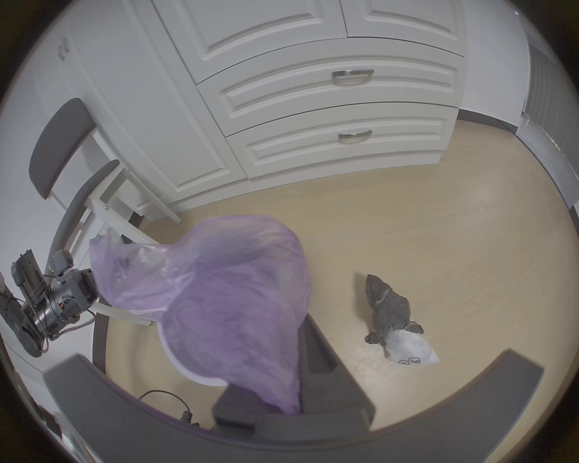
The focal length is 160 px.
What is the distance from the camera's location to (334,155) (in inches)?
19.31

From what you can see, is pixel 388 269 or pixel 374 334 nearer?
pixel 374 334

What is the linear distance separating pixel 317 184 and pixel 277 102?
0.32m

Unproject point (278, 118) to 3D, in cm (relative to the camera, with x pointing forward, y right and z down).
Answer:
(39.0, -3.1, -32.6)

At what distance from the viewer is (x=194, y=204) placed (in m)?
0.71

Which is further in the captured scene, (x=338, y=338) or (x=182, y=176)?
(x=182, y=176)

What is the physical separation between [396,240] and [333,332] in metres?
0.30

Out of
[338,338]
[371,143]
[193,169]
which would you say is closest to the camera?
[338,338]

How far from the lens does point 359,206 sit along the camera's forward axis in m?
0.48

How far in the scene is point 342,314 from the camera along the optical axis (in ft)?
1.10

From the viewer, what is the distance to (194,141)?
427mm

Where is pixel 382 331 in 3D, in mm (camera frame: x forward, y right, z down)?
(211, 156, 166)

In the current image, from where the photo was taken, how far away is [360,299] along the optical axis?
1.124 ft

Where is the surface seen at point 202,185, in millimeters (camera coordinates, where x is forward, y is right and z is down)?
(597, -372, -198)

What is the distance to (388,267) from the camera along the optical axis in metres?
0.36

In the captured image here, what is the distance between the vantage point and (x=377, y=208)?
457mm

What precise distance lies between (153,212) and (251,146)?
0.75m

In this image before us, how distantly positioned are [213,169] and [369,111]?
561 millimetres

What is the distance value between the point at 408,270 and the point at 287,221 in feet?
1.27

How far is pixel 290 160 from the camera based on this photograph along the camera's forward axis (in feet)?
1.68

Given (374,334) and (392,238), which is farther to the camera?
(392,238)

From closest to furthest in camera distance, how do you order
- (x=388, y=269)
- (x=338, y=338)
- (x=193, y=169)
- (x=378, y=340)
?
(x=378, y=340) → (x=338, y=338) → (x=388, y=269) → (x=193, y=169)

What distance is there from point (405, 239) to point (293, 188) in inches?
16.90
